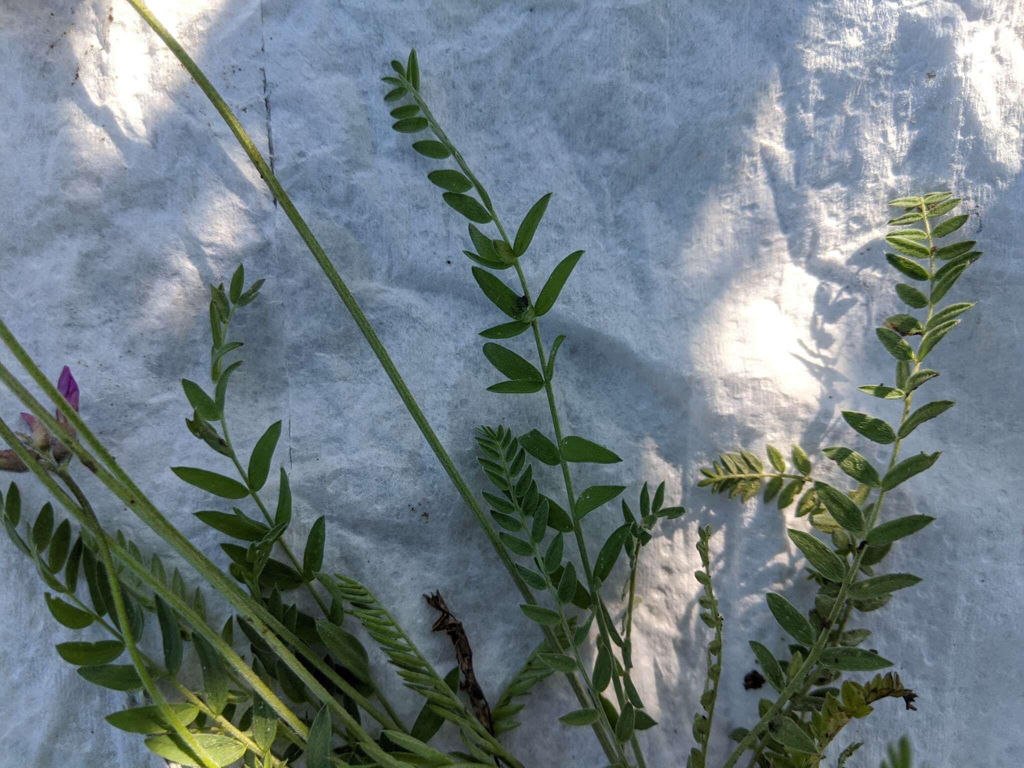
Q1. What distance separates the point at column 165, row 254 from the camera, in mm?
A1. 264 mm

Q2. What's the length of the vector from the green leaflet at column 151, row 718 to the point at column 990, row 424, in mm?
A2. 215 mm

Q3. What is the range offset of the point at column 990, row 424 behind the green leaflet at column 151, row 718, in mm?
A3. 63 mm

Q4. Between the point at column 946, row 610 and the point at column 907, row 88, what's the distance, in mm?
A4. 140 mm

